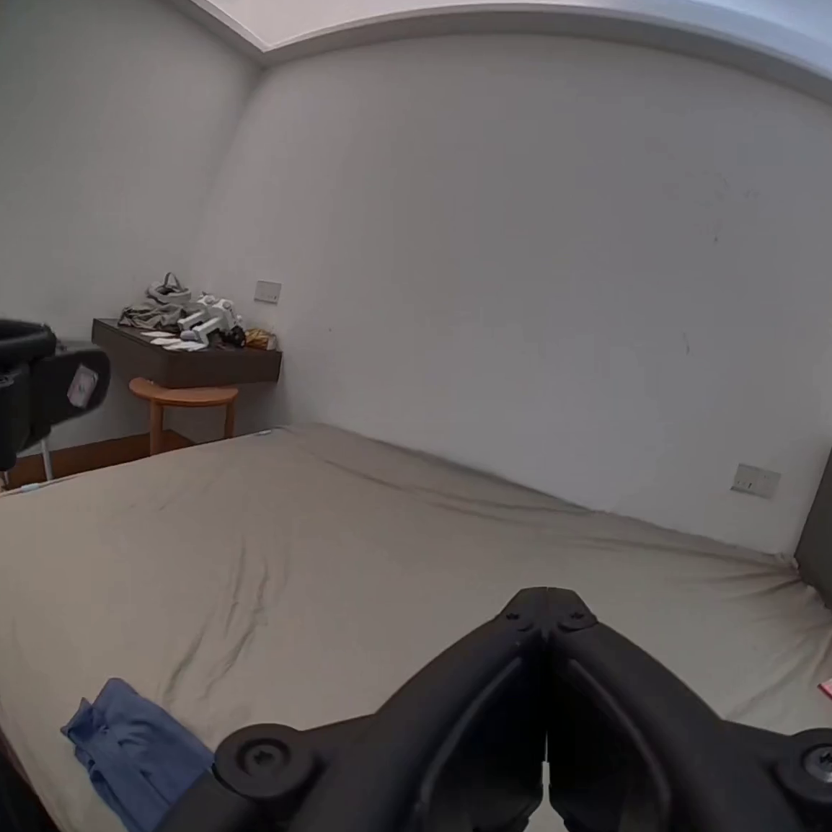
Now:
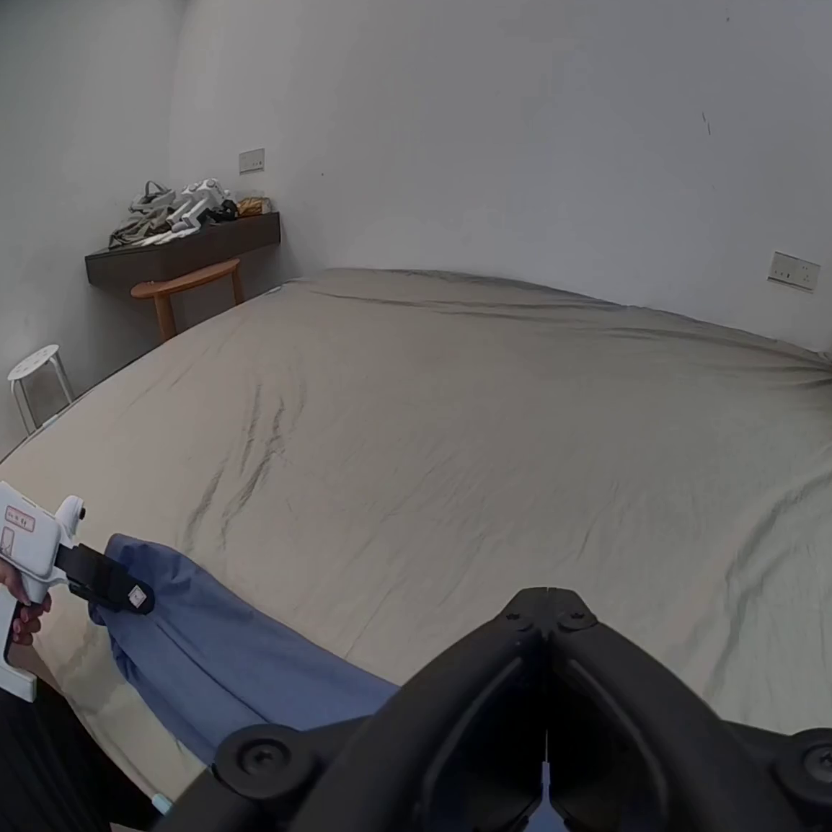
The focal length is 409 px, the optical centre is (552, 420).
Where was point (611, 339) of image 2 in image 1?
[580, 549]
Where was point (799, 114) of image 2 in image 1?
[771, 332]
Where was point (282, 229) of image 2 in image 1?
[282, 369]
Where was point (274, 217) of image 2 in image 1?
[277, 355]
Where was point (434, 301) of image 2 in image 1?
[416, 487]
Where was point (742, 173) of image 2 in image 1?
[714, 390]
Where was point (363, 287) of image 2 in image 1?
[350, 454]
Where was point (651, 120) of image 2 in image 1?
[636, 336]
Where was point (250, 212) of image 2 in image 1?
[256, 344]
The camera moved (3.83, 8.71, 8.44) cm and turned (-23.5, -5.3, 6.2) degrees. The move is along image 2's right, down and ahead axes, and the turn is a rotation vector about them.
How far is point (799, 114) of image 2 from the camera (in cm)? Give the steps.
Same point in image 1: (771, 332)
Lens distortion: too large to triangulate
Depth ~ 87.9 cm
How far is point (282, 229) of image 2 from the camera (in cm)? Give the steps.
Same point in image 1: (282, 369)
Lens distortion: too large to triangulate
Depth ~ 137.3 cm
